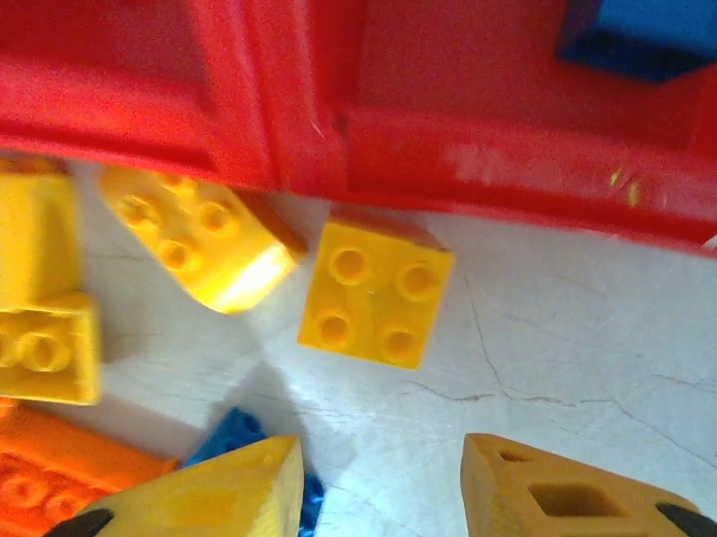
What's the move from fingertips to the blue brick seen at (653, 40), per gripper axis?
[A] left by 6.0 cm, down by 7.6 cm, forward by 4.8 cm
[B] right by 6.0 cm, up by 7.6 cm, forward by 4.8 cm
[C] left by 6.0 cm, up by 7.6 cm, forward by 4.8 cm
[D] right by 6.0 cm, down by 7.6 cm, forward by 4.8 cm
B
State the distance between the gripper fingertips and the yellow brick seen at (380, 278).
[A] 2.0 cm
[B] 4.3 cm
B
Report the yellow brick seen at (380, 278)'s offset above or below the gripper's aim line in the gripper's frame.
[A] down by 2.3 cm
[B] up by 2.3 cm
B
